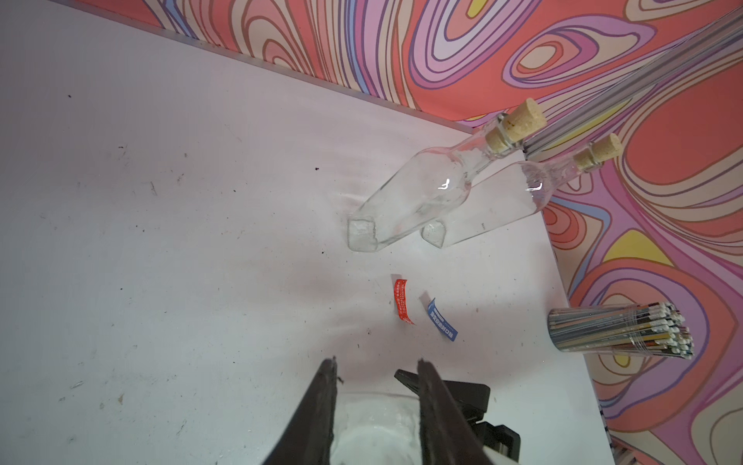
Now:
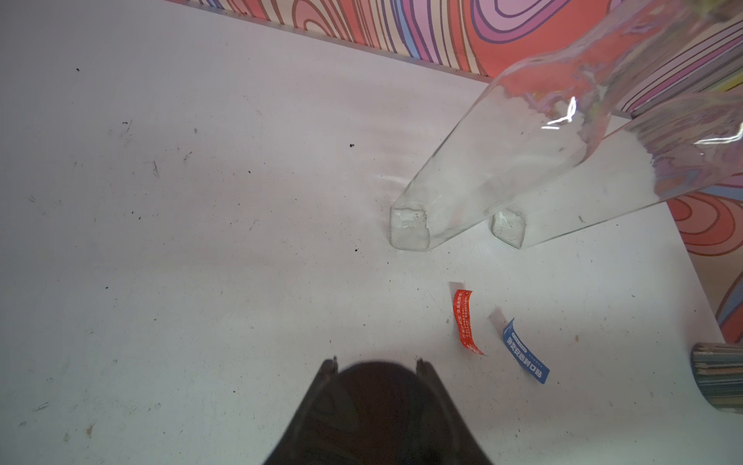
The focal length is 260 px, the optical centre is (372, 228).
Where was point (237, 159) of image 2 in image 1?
[223, 180]
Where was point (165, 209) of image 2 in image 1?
[164, 222]
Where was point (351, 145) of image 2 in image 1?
[316, 169]
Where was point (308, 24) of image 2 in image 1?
[276, 60]
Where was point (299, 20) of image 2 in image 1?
[268, 55]
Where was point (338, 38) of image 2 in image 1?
[302, 72]
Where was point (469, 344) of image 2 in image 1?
[404, 318]
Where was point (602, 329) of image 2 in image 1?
[494, 303]
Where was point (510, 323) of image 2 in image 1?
[432, 301]
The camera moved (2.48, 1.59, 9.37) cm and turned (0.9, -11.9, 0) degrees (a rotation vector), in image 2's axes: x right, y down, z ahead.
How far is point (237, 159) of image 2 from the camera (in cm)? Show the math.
In image 1: (223, 180)
Lens distortion: small
Without the rotation = (223, 180) rotated by (-0.9, 11.9, 0) degrees = (288, 188)
Parallax in x = 288 - 237 = 51 px
Pixels from centre = 288 - 372 = -84 px
Depth = (focal length * move right - pixels from centre * move ahead) / parallax = (260 * 2.48 - (-84) * 9.37) / 51 = (644.8 - (-787.08)) / 51 = 1431.88 / 51 = 28.1 cm
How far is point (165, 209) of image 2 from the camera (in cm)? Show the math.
In image 1: (164, 222)
Lens distortion: small
Without the rotation = (164, 222) rotated by (-0.9, 11.9, 0) degrees = (241, 227)
Parallax in x = 241 - 165 = 76 px
Pixels from centre = 241 - 372 = -131 px
Depth = (focal length * move right - pixels from centre * move ahead) / parallax = (260 * 2.48 - (-131) * 9.37) / 76 = (644.8 - (-1227.47)) / 76 = 1872.27 / 76 = 24.6 cm
